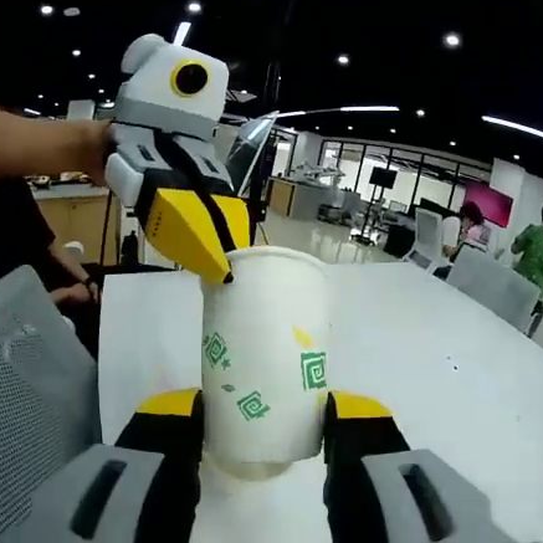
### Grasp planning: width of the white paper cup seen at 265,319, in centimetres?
5.1 cm.

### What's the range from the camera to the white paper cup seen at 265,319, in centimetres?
10.0 cm.

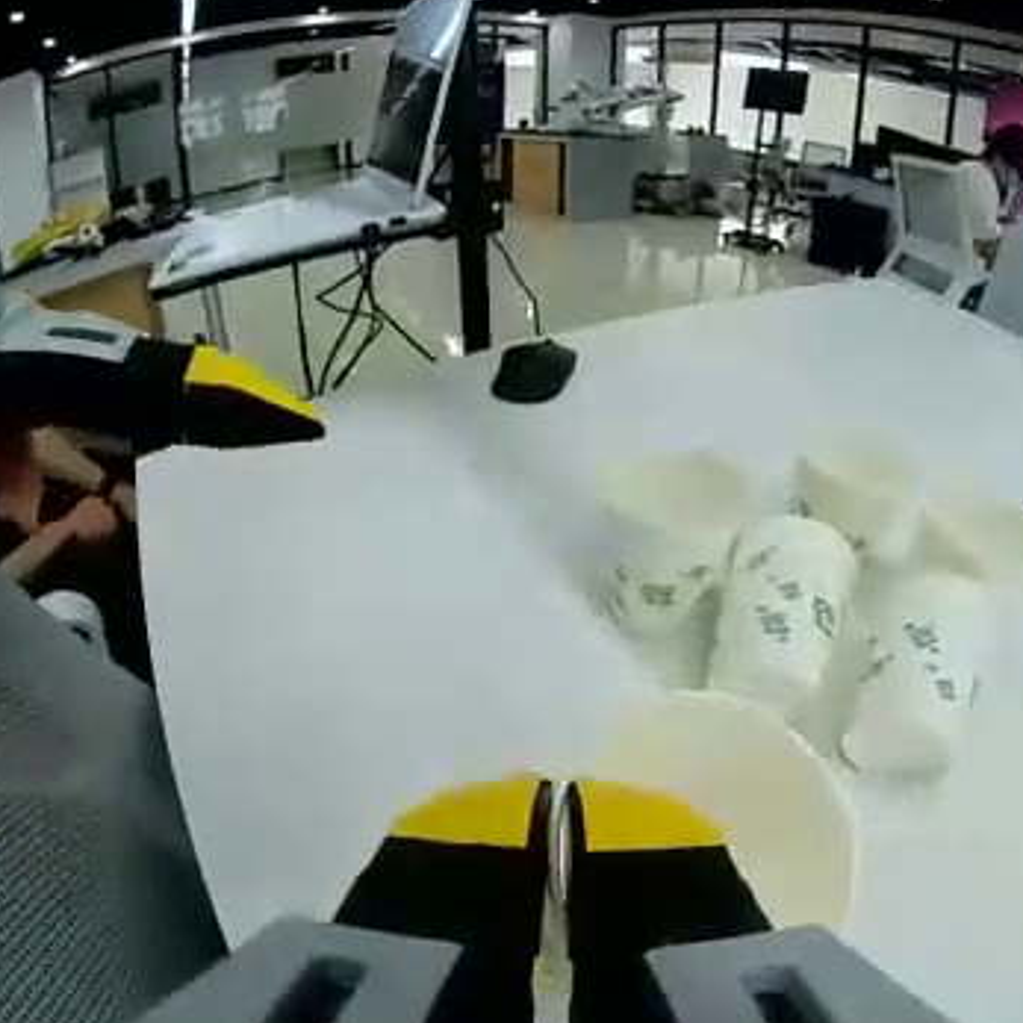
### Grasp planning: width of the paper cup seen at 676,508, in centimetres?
5.8 cm.

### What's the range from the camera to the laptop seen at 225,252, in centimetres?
48.4 cm.

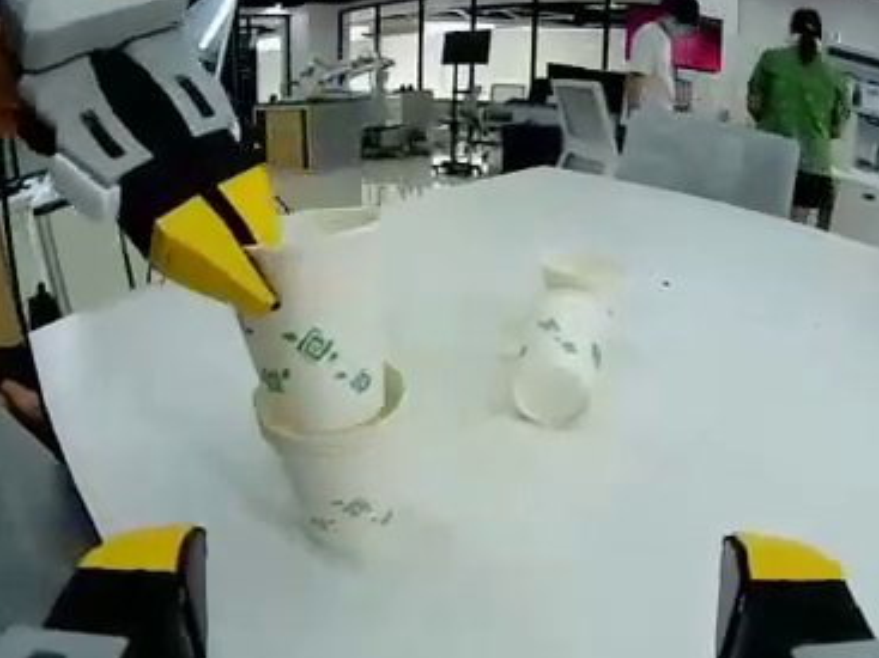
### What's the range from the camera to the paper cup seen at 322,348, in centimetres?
18.4 cm.

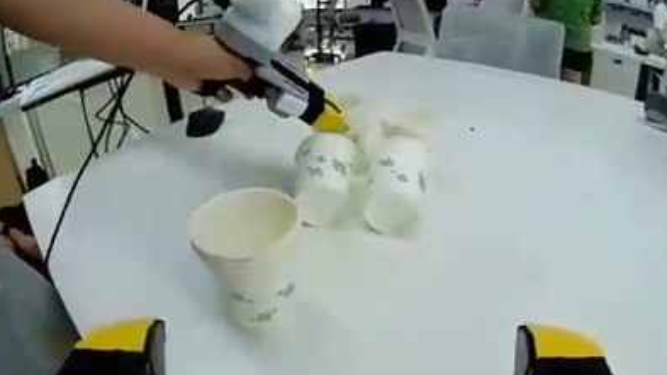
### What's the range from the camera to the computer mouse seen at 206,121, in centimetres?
62.0 cm.

